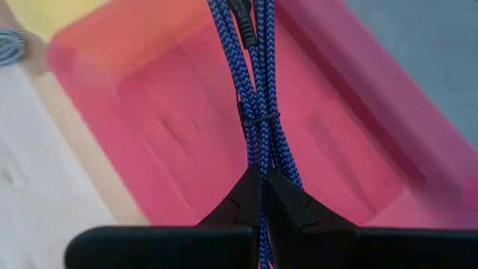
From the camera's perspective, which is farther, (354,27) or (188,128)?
(188,128)

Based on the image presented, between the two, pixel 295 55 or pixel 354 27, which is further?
pixel 295 55

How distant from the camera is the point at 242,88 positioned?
104 mm

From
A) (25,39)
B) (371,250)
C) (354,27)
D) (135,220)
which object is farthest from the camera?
(25,39)

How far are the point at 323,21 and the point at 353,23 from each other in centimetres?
2.3

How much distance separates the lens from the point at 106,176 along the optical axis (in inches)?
8.14

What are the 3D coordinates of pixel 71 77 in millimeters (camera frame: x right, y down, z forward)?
(-117, -41, 167)

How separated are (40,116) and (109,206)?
10.2cm

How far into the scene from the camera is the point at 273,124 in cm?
10.7

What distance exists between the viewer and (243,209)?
2.67 inches

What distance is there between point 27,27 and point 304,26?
0.253 m

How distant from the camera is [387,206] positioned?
204mm

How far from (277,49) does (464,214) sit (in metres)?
0.190

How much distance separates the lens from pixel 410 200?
0.663 ft

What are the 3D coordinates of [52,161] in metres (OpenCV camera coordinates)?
(-0.161, 0.021, 0.208)

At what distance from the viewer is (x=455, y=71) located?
228mm

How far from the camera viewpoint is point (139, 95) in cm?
21.8
